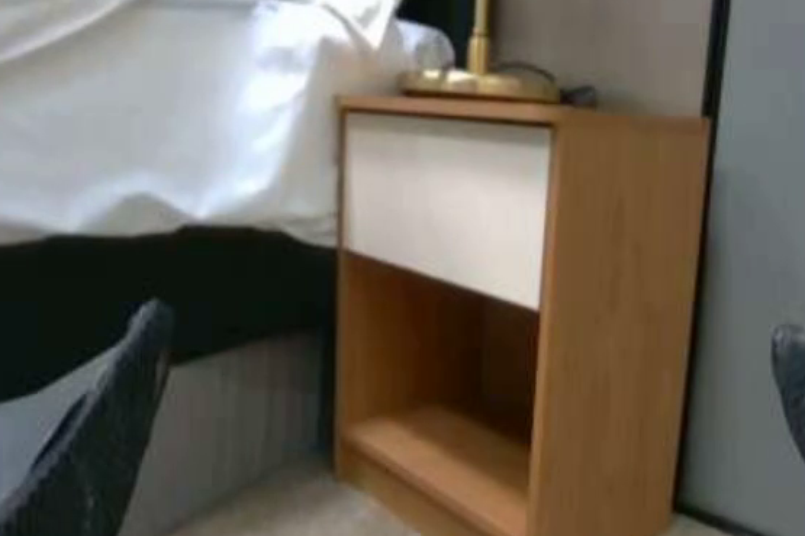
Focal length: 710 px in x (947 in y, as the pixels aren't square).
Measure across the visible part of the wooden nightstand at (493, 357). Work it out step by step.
True size ≈ 47.9 cm
Opposite edges: (338, 344), (685, 373)
Apparent size = sqrt((685 - 338)^2 + (373 - 344)^2) = 348 px
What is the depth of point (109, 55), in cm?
72.2
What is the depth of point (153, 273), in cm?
81.8
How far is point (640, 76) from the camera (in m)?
0.972
